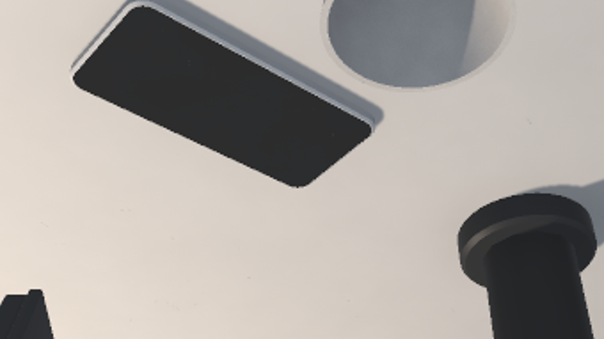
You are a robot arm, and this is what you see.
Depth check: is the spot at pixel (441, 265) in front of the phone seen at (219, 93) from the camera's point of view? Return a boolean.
False
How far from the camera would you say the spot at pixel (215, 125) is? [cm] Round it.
It's roughly 55 centimeters from the lens.
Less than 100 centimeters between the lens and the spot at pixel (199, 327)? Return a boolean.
True
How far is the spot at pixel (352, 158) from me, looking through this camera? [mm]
Somewhere near 583 millimeters.
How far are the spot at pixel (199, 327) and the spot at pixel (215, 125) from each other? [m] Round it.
About 0.24 meters apart.
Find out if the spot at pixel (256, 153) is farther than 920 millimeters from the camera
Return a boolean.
False
